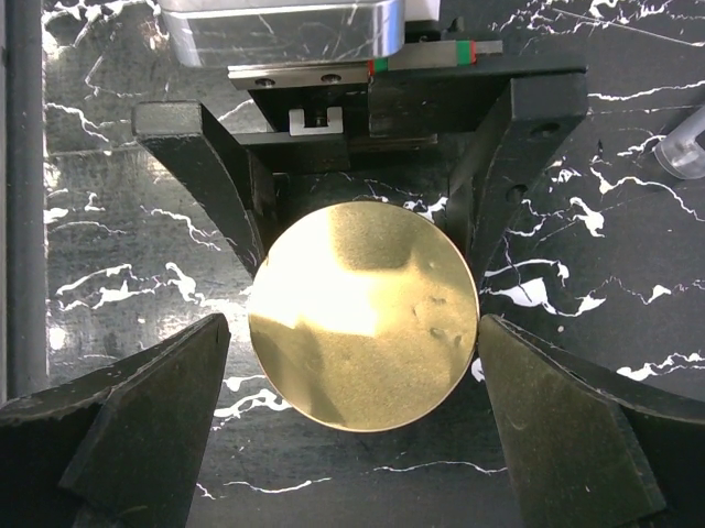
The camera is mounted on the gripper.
> distance gripper fingertips→the shiny gold metal lid @ (364, 301)? Use inches.
0.4in
